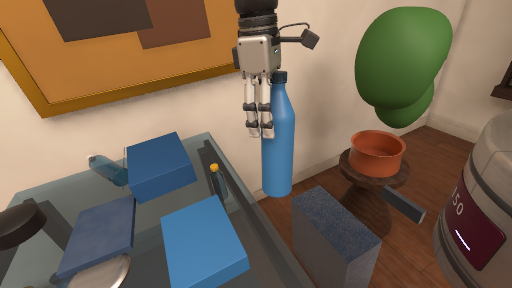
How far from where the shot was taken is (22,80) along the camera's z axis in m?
0.82

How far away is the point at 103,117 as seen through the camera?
1037 mm

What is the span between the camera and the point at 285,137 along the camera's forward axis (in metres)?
0.43

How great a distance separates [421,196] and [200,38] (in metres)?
1.76

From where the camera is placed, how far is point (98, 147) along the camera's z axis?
108.5cm

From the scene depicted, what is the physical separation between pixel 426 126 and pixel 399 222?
1.41 metres

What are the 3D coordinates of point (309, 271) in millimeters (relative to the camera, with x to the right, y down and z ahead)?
(293, 698, 1234)

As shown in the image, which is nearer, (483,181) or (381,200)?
(483,181)

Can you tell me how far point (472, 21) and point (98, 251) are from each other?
2.78 meters

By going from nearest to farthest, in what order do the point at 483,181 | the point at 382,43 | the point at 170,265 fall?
the point at 483,181 < the point at 170,265 < the point at 382,43

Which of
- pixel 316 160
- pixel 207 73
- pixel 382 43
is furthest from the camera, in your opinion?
pixel 316 160

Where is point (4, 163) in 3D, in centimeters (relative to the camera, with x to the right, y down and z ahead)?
(-106.1, 8.2, 95.1)

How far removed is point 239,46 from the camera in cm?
35.1

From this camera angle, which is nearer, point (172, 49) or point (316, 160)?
point (172, 49)

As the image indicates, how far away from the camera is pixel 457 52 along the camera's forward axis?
77.00 inches

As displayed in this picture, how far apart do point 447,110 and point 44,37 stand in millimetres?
2935

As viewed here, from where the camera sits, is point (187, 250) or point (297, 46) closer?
point (187, 250)

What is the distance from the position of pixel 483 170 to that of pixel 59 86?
49.60 inches

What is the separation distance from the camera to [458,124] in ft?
6.97

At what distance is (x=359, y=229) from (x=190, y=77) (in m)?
1.02

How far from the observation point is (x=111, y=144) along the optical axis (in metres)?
1.10

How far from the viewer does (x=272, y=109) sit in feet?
1.37

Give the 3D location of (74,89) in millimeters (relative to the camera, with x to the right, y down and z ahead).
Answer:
(-730, -219, 907)
